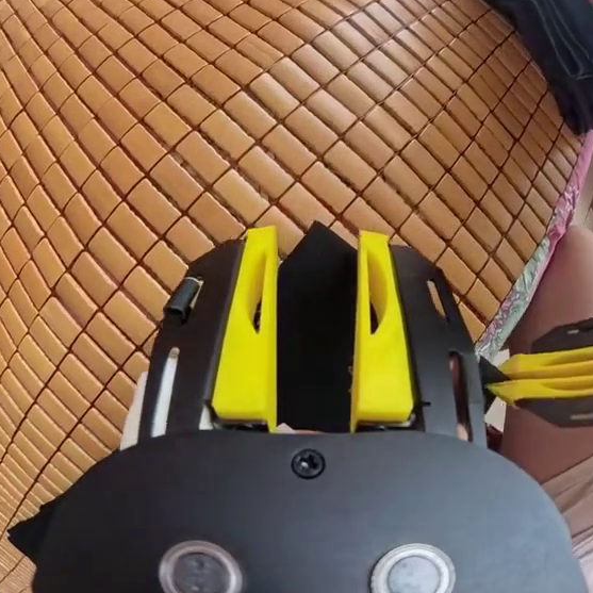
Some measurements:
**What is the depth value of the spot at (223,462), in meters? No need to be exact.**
0.05 meters

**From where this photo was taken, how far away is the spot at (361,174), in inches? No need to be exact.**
8 inches

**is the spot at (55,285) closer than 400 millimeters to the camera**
Yes

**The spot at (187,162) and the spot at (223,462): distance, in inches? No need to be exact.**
8 inches

